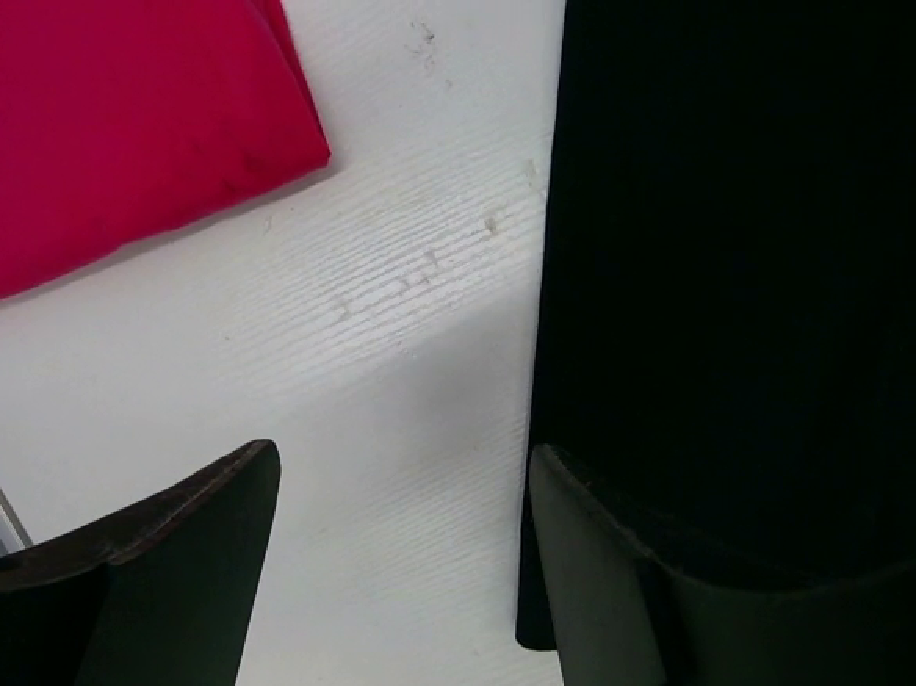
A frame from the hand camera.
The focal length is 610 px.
Prompt: Do I correct left or right to get aligned with the cloth seen at (99, 124)? Format: JSON
Response: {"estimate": "left"}

Prompt: Tell me how much farther the gripper must advance to line up with the cloth seen at (99, 124). [metres] No need to be exact. Format: JSON
Response: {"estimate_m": 0.16}

